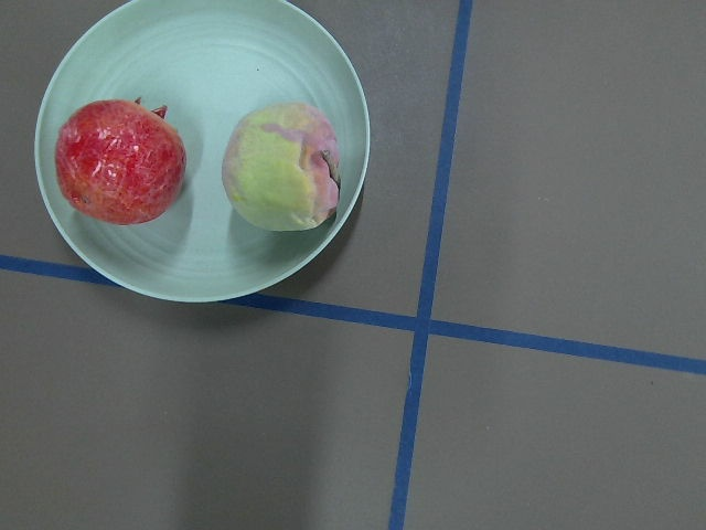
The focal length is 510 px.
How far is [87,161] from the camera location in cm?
29.1

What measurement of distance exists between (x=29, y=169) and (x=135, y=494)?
246 millimetres

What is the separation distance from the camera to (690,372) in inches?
14.22

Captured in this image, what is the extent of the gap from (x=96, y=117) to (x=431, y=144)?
0.225 m

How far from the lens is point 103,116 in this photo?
295 mm

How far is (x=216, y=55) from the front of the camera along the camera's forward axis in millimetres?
382

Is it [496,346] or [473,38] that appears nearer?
[496,346]

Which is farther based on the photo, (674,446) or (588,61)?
(588,61)

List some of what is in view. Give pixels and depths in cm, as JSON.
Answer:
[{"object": "pink-yellow peach", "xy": [281, 166], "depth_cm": 30.1}]

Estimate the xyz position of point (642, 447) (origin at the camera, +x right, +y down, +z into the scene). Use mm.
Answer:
(202, 129, 354)

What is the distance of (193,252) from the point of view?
14.27 inches

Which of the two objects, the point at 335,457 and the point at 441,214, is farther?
the point at 441,214

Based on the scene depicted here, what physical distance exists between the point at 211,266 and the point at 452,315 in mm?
175

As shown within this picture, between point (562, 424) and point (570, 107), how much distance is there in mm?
233

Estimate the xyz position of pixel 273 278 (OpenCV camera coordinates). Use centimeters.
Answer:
(-5.4, 1.0, 34.0)

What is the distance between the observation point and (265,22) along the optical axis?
0.375m

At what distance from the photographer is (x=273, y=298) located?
1.196 feet

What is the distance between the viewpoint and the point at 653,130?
384mm
